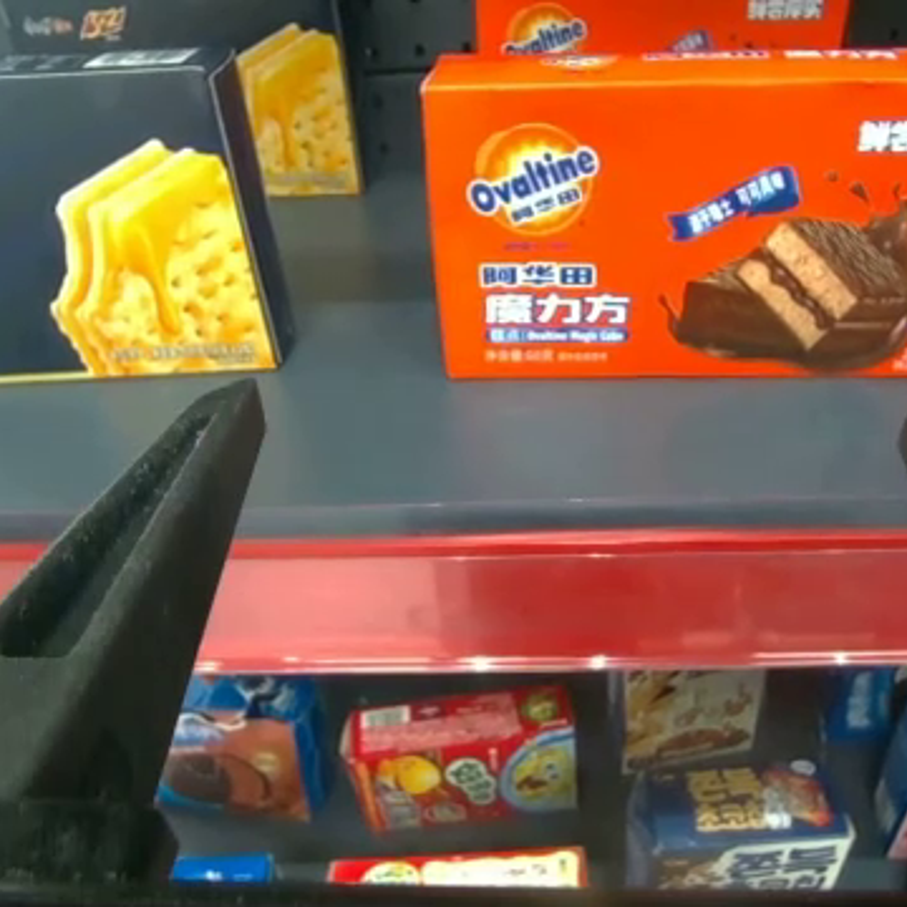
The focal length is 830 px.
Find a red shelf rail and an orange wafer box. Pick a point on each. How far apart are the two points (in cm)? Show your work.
Red shelf rail: at (542, 600), depth ≈ 23.7 cm
Orange wafer box: at (721, 215), depth ≈ 25.5 cm
Offset across the image ≈ 12.9 cm
Depth offset = 25.5 - 23.7 = 1.8 cm
Total distance = √(offset across the image² + depth offset²) = √(12.9² + 1.8²) = 13.0 cm
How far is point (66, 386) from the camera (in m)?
0.296
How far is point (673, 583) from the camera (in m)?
0.235
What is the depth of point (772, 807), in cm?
44.3
